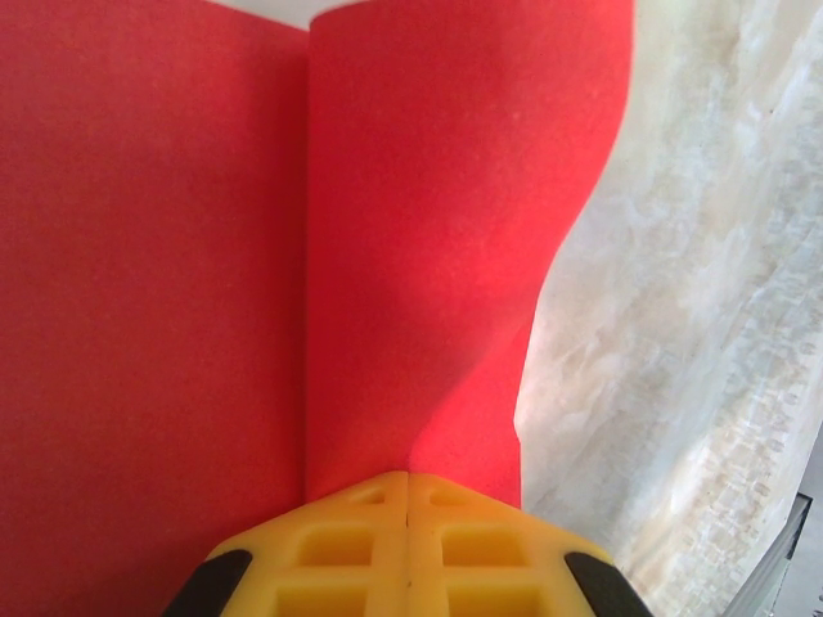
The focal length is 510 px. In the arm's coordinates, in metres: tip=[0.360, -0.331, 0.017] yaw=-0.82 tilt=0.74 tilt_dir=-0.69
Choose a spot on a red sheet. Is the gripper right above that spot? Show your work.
Red sheet: at (152, 115)
Going straight down, the gripper lands at: (396, 489)
Gap right in the picture ≈ -0.033 m
Gap up in the picture ≈ 0.066 m
Picture right, in the arm's axes = (cos(yaw), sin(yaw)) = (cos(-0.82), sin(-0.82)) = (0.682, -0.731)
Picture up, in the arm's axes = (-sin(yaw), cos(yaw)) = (0.731, 0.682)
Move = gap right * picture right + gap up * picture up = -0.033 * (0.682, -0.731) + 0.066 * (0.731, 0.682) = (0.026, 0.069) m
New position = tip + move = (0.360, -0.331) + (0.026, 0.069) = (0.386, -0.262) m
Distance to move = sqrt(0.026^2 + 0.069^2) = 0.074 m
Lined up (within 0.02 m)? 0.074 >= 0.02, so no
